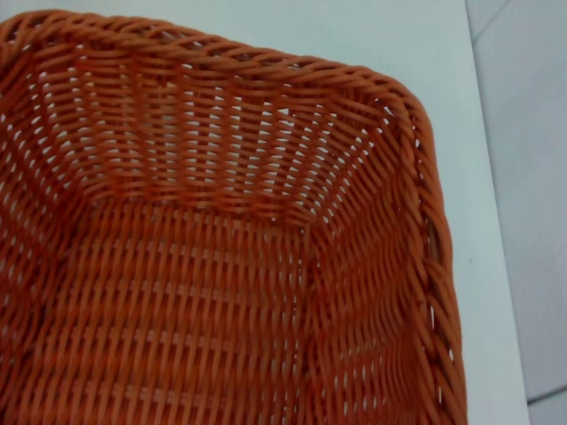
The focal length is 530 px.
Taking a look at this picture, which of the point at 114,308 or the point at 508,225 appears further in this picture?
the point at 508,225

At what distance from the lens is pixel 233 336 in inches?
12.14

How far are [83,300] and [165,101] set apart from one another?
12.2cm

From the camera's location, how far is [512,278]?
1.324ft

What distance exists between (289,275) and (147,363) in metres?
0.099

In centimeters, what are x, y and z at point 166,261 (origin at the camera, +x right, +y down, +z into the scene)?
(-7.4, 2.9, 32.4)

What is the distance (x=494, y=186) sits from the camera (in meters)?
0.463

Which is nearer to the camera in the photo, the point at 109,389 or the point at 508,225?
the point at 109,389

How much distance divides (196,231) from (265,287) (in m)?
0.057

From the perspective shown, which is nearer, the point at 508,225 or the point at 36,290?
the point at 36,290

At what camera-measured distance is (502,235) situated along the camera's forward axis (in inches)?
16.95

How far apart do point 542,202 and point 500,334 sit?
10.1 centimetres

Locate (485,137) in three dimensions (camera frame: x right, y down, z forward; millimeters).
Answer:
(182, -71, 502)

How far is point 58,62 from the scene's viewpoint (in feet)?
0.814

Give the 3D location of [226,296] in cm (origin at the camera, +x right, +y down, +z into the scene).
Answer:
(-3.8, 4.9, 32.1)

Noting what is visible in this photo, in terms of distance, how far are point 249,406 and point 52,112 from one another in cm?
18.3

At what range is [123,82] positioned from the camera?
26.3 centimetres

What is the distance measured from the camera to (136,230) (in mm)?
332

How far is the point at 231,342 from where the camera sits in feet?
1.004

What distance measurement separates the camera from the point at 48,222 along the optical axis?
302mm

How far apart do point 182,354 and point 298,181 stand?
0.391 ft
